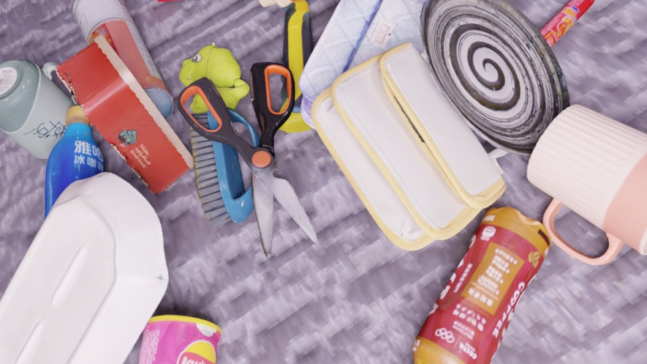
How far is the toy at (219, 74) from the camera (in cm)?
78.5
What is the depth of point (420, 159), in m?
0.560
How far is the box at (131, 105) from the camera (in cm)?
69.9
